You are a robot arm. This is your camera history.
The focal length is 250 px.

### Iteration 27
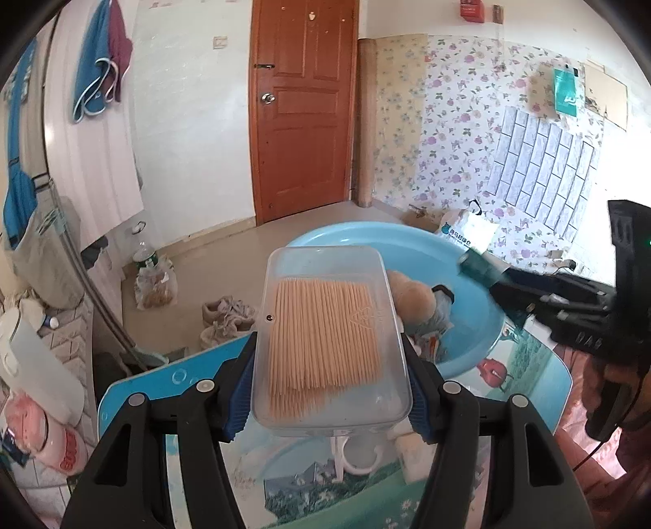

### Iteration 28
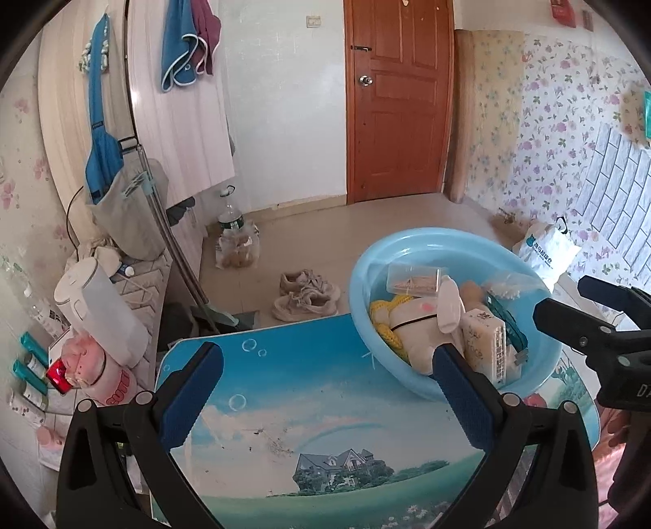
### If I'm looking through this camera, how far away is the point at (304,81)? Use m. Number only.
1.12

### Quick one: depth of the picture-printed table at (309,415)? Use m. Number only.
0.23

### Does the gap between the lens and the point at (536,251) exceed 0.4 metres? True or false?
true

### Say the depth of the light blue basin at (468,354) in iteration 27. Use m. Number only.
0.16

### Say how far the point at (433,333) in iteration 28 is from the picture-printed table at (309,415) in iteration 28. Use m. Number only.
0.15

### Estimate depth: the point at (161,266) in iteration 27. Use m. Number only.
1.15

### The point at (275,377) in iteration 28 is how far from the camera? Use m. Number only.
0.27

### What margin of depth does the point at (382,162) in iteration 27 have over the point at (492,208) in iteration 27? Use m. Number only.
0.55

